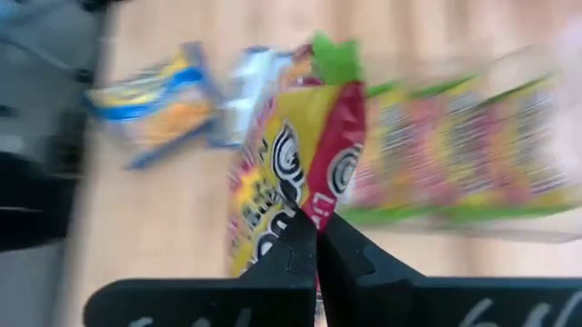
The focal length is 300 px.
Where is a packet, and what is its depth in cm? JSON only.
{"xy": [152, 109], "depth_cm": 34.2}
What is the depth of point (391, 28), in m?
0.389
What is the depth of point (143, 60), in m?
0.407
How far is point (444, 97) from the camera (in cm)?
32.5
